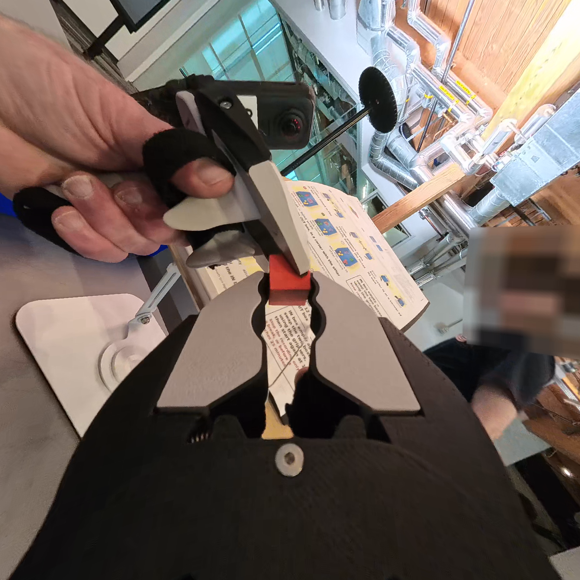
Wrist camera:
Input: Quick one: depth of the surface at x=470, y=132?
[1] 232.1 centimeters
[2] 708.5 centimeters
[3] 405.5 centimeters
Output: [1] 232.1 centimeters
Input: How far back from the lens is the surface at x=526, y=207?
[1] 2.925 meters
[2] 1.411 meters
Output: [1] 2.925 meters
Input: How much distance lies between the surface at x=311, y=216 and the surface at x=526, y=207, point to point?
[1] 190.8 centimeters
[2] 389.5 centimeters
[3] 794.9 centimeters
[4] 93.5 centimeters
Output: [2] 389.5 centimeters
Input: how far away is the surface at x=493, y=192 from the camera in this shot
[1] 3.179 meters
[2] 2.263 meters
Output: [2] 2.263 meters
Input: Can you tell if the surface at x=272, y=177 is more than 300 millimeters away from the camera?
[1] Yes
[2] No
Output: [2] No
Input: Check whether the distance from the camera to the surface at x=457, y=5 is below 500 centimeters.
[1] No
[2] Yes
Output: [2] Yes
